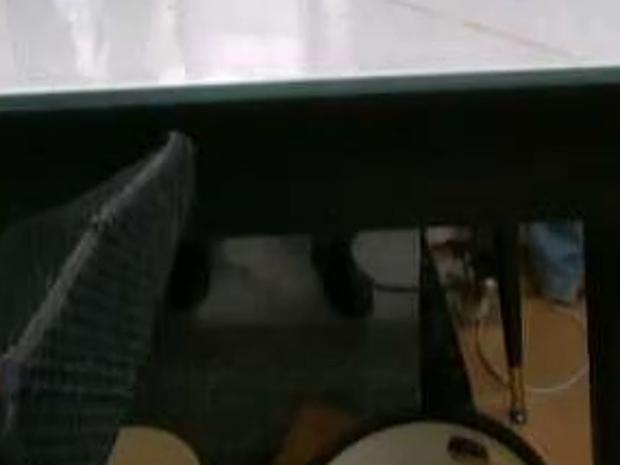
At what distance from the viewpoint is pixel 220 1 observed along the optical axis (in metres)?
0.268

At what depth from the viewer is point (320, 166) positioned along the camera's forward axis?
211 millimetres

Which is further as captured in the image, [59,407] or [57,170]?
[57,170]

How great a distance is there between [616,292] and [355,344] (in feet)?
2.996

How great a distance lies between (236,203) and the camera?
0.221 metres

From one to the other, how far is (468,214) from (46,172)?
0.126 metres

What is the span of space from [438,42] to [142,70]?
0.295ft

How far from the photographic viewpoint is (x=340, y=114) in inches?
7.99

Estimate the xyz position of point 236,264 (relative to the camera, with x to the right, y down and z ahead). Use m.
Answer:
(-0.136, 0.042, 1.421)

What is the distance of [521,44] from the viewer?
20.7cm

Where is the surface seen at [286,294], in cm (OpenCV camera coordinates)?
(-3.7, 8.2, 132.7)

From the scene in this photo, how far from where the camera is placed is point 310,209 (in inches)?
8.66

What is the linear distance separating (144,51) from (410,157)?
9.0cm

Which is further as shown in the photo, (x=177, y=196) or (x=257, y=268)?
(x=257, y=268)

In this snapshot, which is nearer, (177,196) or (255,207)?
(177,196)

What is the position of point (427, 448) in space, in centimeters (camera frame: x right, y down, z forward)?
(10.5, 14.1, 62.4)

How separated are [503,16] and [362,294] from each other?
1058 millimetres

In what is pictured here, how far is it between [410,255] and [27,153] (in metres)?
1.187

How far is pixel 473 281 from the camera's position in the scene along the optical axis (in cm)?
136.8

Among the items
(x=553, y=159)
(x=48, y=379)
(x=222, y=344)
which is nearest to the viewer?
(x=48, y=379)

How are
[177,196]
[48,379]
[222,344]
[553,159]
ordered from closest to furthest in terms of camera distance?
[48,379] < [177,196] < [553,159] < [222,344]

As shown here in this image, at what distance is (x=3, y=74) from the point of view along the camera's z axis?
8.95 inches

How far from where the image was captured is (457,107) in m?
0.197
